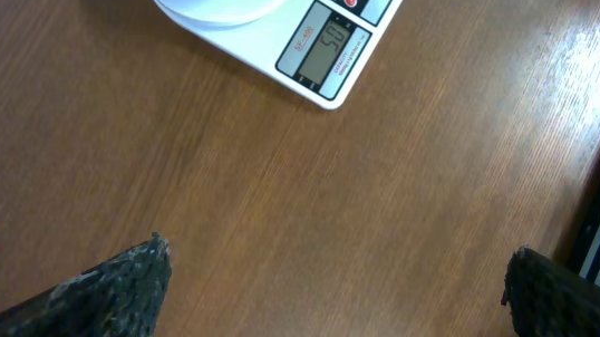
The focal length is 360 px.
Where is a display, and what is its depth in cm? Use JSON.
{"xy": [335, 36], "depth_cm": 30.0}
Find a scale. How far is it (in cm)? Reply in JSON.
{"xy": [297, 13], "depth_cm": 29.7}
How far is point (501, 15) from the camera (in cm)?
32.0
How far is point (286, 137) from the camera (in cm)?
30.9
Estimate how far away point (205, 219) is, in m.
0.303
